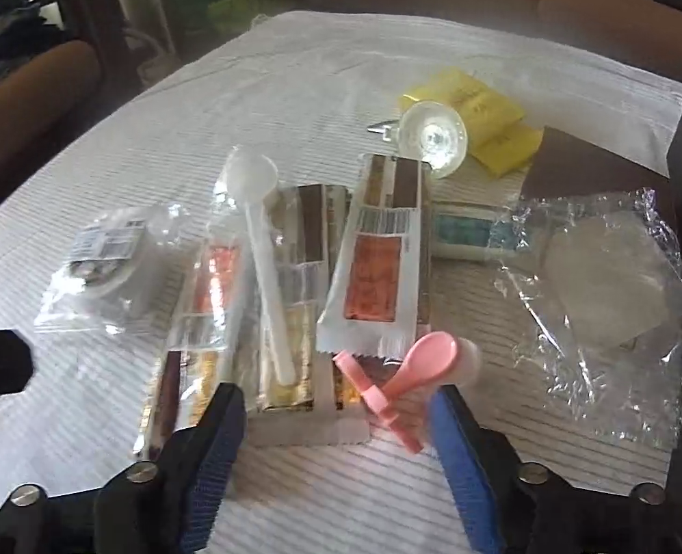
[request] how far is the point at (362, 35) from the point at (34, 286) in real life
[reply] roughly 42.6 cm
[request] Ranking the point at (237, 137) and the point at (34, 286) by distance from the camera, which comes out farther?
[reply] the point at (237, 137)
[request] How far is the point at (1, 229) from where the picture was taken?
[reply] roughly 28.6 cm
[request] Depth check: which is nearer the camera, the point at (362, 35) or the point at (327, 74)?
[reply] the point at (327, 74)
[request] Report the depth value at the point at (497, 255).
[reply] roughly 18.6 cm
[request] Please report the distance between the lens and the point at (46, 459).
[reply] roughly 15.5 cm
